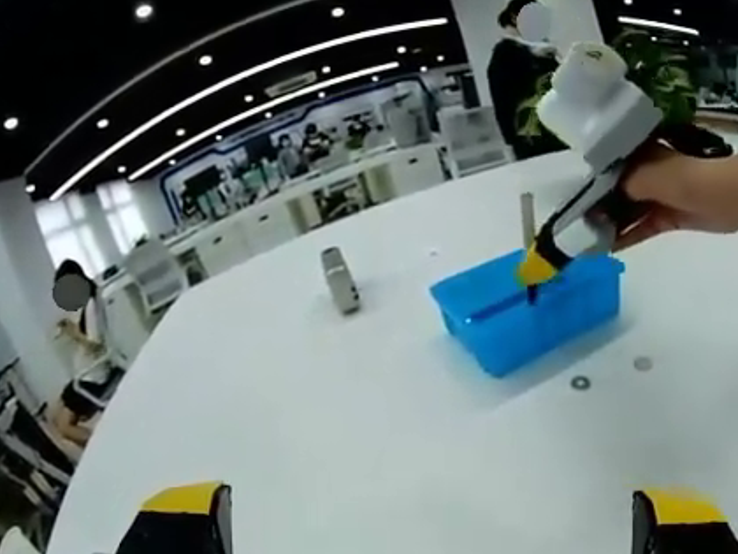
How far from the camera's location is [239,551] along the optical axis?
216 millimetres

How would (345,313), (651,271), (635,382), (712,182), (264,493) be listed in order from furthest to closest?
(345,313), (651,271), (264,493), (635,382), (712,182)

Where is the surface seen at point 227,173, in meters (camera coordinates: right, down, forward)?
(-2.270, -1.642, 5.417)

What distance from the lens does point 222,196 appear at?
17.829 feet

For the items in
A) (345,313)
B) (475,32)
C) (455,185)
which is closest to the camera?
(345,313)

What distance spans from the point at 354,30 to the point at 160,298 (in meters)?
3.905

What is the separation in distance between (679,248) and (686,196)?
0.284 m

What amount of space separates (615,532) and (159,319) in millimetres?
3194

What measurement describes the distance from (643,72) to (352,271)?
0.665 metres

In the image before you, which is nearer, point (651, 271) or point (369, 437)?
point (369, 437)

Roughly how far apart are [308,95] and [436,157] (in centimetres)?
345.2

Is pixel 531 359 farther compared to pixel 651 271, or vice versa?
pixel 651 271

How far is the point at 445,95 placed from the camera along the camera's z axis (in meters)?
5.301

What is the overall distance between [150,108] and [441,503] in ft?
17.716

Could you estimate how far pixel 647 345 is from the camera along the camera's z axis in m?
0.250

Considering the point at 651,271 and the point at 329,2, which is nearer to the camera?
the point at 651,271

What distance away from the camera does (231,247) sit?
105.22 inches

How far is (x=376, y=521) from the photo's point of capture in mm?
210

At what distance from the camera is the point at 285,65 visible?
4.780m

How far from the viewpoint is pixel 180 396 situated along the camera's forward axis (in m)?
0.476

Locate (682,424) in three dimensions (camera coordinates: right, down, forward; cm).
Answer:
(21.0, 9.8, 17.0)

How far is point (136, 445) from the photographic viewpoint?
1.306 feet

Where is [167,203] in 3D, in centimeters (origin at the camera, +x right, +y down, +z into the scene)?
(-344.5, -128.9, 555.3)
